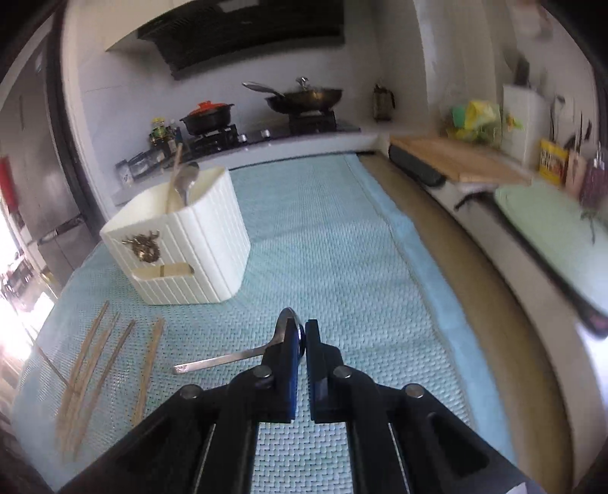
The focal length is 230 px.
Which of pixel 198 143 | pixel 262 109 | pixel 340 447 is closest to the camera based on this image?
pixel 340 447

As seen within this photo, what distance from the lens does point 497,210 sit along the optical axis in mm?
210

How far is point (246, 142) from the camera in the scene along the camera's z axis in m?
0.736

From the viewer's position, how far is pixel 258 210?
440 mm

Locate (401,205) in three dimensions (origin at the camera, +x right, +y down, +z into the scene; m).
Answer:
(0.181, -0.104, 0.383)

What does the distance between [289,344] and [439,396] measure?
0.150m

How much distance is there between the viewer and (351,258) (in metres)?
0.296

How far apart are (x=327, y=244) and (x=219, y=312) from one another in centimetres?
16.7

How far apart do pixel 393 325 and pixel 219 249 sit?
0.630 feet

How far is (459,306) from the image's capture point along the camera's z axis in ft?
0.682

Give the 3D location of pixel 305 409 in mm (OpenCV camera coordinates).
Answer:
(4, 118, 161)

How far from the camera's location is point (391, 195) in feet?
1.374

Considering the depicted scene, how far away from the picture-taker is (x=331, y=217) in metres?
0.378

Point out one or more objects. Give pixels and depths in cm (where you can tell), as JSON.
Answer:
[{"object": "spoon", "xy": [228, 359]}, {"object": "holder", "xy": [179, 247], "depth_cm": 20.8}, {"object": "mat", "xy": [342, 243], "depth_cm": 31.7}]

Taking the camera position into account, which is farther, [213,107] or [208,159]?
[213,107]

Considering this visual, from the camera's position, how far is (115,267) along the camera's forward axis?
37.1 centimetres

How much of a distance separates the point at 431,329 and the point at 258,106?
4.074 ft

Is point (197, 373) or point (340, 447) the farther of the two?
point (197, 373)
